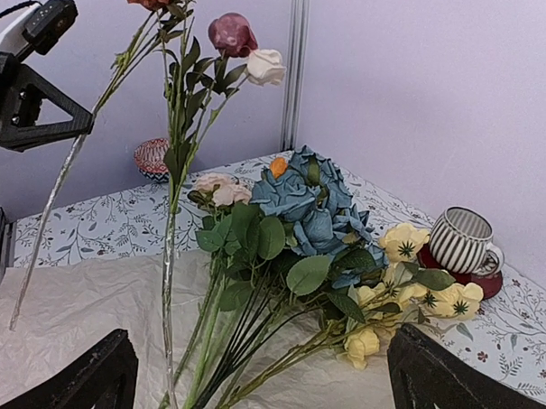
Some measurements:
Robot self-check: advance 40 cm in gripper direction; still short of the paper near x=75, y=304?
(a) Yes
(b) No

(b) No

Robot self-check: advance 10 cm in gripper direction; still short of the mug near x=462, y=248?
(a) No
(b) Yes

(b) Yes

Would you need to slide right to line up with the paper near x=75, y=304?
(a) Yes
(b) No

(b) No

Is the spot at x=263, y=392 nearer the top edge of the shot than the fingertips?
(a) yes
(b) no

(b) no

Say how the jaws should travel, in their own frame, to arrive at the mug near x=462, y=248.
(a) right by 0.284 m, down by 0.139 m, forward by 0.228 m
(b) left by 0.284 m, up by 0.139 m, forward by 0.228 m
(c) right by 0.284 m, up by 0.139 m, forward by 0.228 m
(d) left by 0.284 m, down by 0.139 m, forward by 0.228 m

(a) right by 0.284 m, down by 0.139 m, forward by 0.228 m

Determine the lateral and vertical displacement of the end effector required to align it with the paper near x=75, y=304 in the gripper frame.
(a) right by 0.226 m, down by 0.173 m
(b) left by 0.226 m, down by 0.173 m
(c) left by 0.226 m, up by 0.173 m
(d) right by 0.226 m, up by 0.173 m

(b) left by 0.226 m, down by 0.173 m

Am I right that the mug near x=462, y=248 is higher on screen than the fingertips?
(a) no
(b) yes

(b) yes

